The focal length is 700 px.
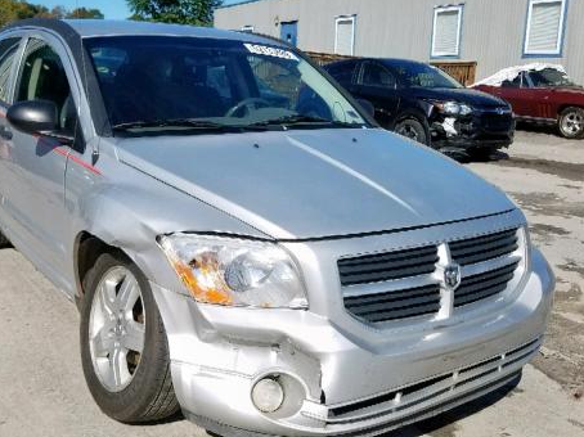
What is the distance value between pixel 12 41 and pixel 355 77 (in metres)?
8.41

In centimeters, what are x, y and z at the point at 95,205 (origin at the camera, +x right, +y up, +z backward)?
(-83, 6, -294)

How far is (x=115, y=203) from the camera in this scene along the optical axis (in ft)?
9.22

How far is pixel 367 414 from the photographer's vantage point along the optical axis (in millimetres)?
2433

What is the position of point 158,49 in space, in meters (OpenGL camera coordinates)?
(-0.72, 0.92, -3.79)

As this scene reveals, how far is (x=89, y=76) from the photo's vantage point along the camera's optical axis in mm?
3454

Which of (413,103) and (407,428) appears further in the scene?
(413,103)

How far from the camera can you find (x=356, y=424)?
2422 mm

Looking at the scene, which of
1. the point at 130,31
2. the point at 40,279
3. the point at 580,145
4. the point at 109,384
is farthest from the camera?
the point at 580,145

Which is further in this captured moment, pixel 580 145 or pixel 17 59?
pixel 580 145

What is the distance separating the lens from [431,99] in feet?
36.2

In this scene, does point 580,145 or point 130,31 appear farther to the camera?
point 580,145

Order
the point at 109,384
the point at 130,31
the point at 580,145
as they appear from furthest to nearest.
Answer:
1. the point at 580,145
2. the point at 130,31
3. the point at 109,384

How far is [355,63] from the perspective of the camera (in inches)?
491

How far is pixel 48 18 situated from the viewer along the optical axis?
427 cm

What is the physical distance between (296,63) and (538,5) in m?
19.7

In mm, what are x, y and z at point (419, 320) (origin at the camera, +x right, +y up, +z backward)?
(465, -373, -2566)

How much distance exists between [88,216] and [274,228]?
98 centimetres

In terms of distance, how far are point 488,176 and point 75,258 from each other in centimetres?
808

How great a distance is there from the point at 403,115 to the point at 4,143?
8030 mm

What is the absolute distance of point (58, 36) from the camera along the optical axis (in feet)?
12.6

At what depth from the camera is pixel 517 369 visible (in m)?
2.98

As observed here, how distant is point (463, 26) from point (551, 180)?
15.2m
